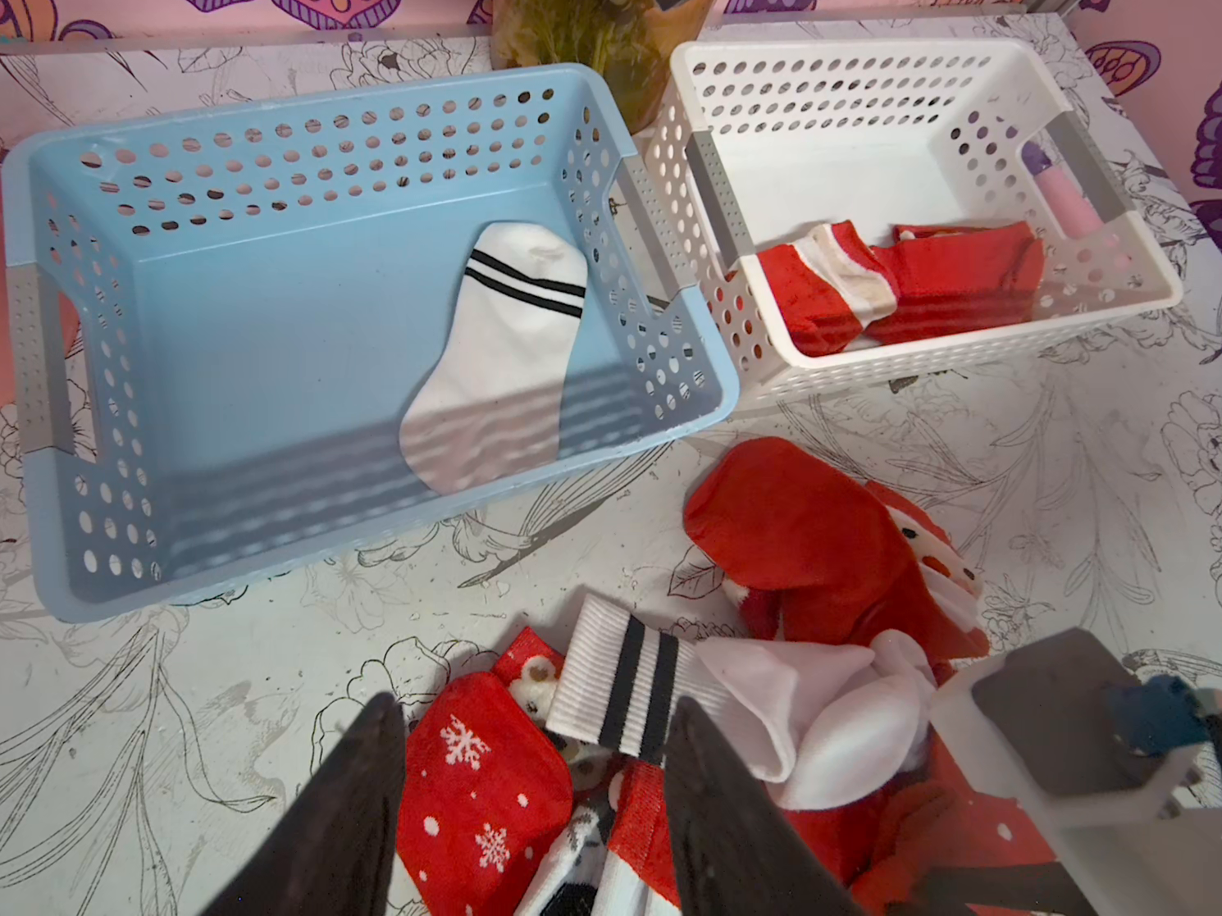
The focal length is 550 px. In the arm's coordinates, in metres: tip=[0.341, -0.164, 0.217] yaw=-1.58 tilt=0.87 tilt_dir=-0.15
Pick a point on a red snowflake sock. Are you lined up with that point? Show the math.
Red snowflake sock: at (475, 784)
Spot straight below the gripper: (470, 682)
Offset right in the image: about 0.004 m
Offset up in the image: about -0.039 m
Image right, in the arm's axes = (cos(yaw), sin(yaw)) = (cos(-1.58), sin(-1.58)) = (-0.009, -1.000)
Image up, in the arm's axes = (-sin(yaw), cos(yaw)) = (1.000, -0.009)
Move = offset right * image right + offset up * image up = 0.004 * (-0.009, -1.000) + (-0.039) * (1.000, -0.009) = (-0.039, -0.004) m
Goal = tip + move = (0.341, -0.164) + (-0.039, -0.004) = (0.302, -0.168) m
Distance to move = sqrt((-0.039)^2 + (-0.004)^2) = 0.039 m
Lined up (within 0.02 m)? 0.039 >= 0.02, so no
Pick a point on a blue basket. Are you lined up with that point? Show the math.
Blue basket: at (289, 112)
Spot straight below the gripper: (470, 682)
Offset right in the image: about -0.107 m
Offset up in the image: about 0.251 m
Image right, in the arm's axes = (cos(yaw), sin(yaw)) = (cos(-1.58), sin(-1.58)) = (-0.009, -1.000)
Image up, in the arm's axes = (-sin(yaw), cos(yaw)) = (1.000, -0.009)
Move = offset right * image right + offset up * image up = -0.107 * (-0.009, -1.000) + 0.251 * (1.000, -0.009) = (0.252, 0.105) m
Goal = tip + move = (0.341, -0.164) + (0.252, 0.105) = (0.593, -0.059) m
Distance to move = sqrt(0.252^2 + 0.105^2) = 0.273 m
Lined up (within 0.02 m)? 0.273 >= 0.02, so no
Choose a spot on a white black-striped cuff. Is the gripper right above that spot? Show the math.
White black-striped cuff: at (621, 682)
Spot straight below the gripper: (470, 682)
Offset right in the image: about 0.071 m
Offset up in the image: about 0.000 m
Image right, in the arm's axes = (cos(yaw), sin(yaw)) = (cos(-1.58), sin(-1.58)) = (-0.009, -1.000)
Image up, in the arm's axes = (-sin(yaw), cos(yaw)) = (1.000, -0.009)
Move = offset right * image right + offset up * image up = 0.071 * (-0.009, -1.000) + 0.000 * (1.000, -0.009) = (-0.001, -0.071) m
Goal = tip + move = (0.341, -0.164) + (-0.001, -0.071) = (0.340, -0.235) m
Distance to move = sqrt((-0.001)^2 + (-0.071)^2) = 0.071 m
Lined up (within 0.02 m)? 0.071 >= 0.02, so no
